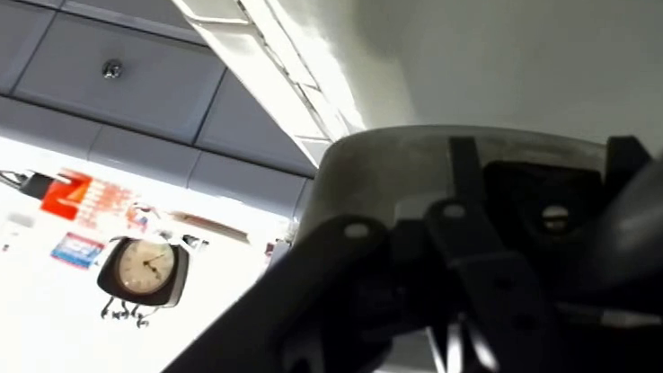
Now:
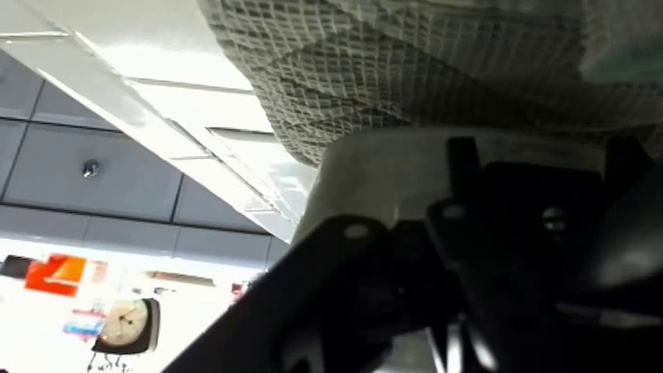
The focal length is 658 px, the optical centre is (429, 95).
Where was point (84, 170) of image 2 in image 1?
[105, 70]
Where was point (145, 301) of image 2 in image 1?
[173, 248]
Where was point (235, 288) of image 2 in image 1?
[267, 252]
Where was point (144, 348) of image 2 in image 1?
[164, 300]
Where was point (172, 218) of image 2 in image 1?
[195, 140]
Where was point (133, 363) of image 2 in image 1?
[150, 316]
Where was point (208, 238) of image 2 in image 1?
[233, 171]
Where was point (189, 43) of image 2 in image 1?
out of view
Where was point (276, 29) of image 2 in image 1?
out of view
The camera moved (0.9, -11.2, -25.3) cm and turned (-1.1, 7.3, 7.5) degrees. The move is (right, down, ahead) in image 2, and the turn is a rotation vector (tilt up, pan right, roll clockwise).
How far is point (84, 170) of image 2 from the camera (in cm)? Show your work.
In image 1: (105, 70)
Lens distortion: small
Corrected for the turn = (105, 70) rotated by (1.1, -7.3, -7.5) degrees = (-8, 107)
Shift in x = -8 - 84 = -92 px
Pixels from centre = -8 - 429 = -437 px
Depth = (focal length × move right - pixels from centre × move ahead) / shift = (658 × 0.9 - (-437) × (-25.3)) / (-92) = (592.2 - 11056.1) / (-92) = -10463.9 / (-92) = 113.7 cm
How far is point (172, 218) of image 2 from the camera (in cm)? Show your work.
In image 1: (195, 140)
Lens distortion: small
Corrected for the turn = (195, 140) rotated by (1.1, -7.3, -7.5) degrees = (104, 167)
Shift in x = 104 - 172 = -68 px
Pixels from centre = 104 - 429 = -325 px
Depth = (focal length × move right - pixels from centre × move ahead) / shift = (658 × 0.9 - (-325) × (-25.3)) / (-68) = (592.2 - 8222.5) / (-68) = -7630.3 / (-68) = 112.2 cm
